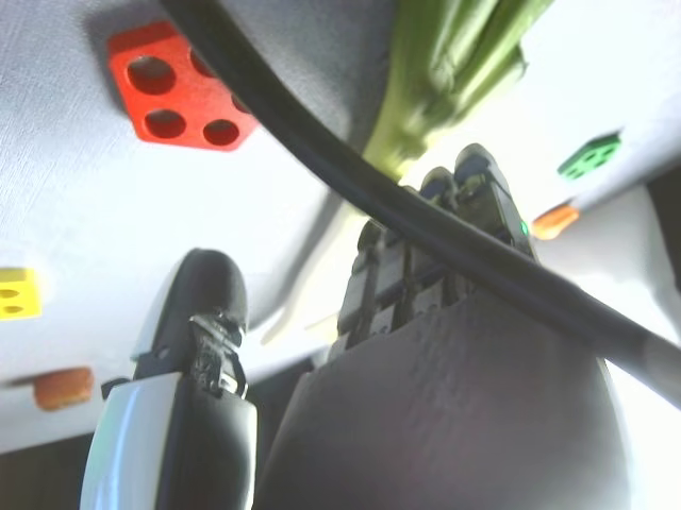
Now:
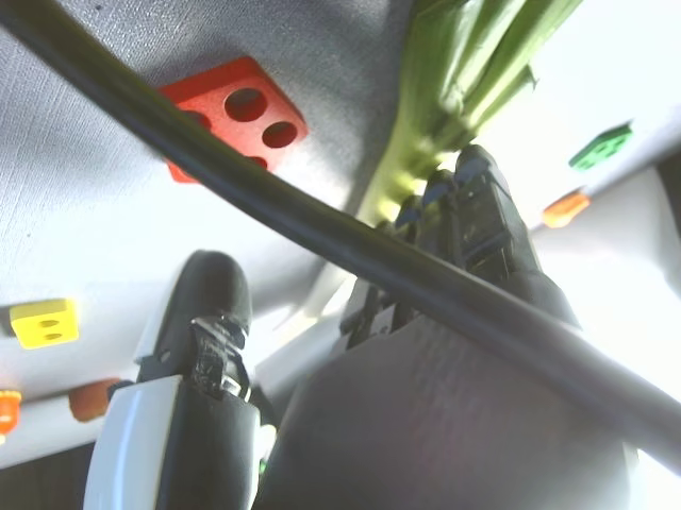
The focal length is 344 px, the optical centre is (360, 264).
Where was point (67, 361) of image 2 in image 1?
[30, 343]
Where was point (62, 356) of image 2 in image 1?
[24, 336]
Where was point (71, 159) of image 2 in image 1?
[29, 105]
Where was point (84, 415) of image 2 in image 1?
[50, 405]
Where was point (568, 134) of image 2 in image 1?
[556, 137]
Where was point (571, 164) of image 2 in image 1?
[560, 171]
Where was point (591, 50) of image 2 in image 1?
[577, 45]
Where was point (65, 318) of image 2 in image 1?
[25, 290]
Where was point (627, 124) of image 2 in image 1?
[616, 133]
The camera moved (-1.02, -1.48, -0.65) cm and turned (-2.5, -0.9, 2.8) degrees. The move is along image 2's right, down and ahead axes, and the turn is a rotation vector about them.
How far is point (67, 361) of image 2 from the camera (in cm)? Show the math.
In image 1: (30, 343)
Lens distortion: too large to triangulate
Depth by eye ≈ 24.8 cm
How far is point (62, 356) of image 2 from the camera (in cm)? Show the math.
In image 1: (24, 336)
Lens distortion: too large to triangulate
Depth by eye ≈ 23.7 cm
